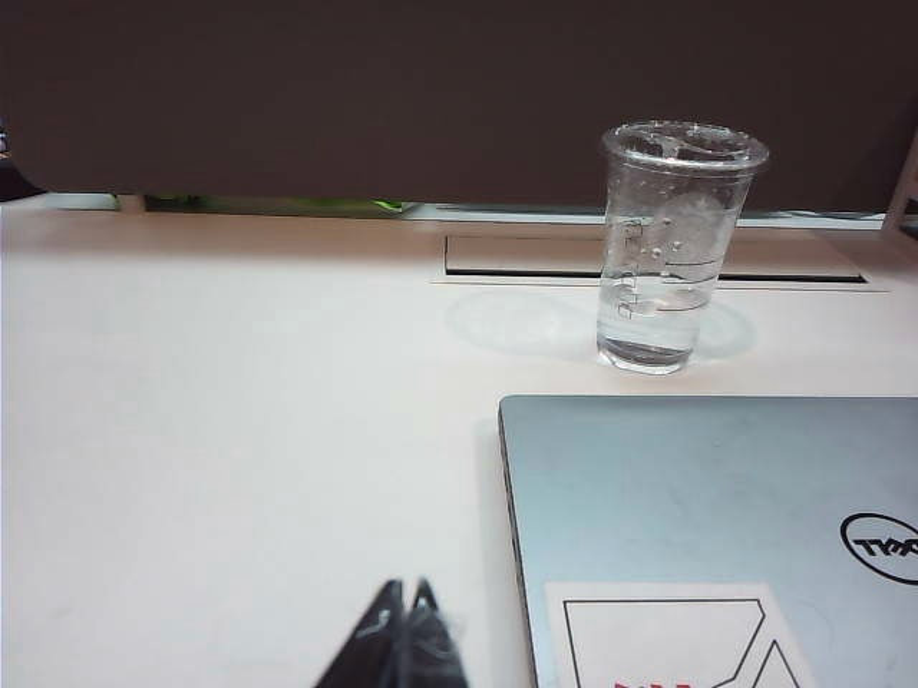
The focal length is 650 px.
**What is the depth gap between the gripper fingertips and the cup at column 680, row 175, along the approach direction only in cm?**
29.6

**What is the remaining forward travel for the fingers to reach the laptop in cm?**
16.7

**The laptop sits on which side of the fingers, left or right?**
right

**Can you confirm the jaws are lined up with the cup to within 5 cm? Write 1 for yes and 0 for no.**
0

